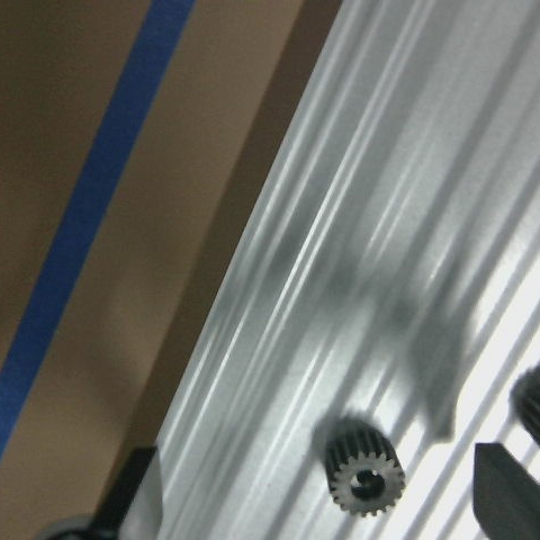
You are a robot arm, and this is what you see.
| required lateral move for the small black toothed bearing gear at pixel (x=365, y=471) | right |
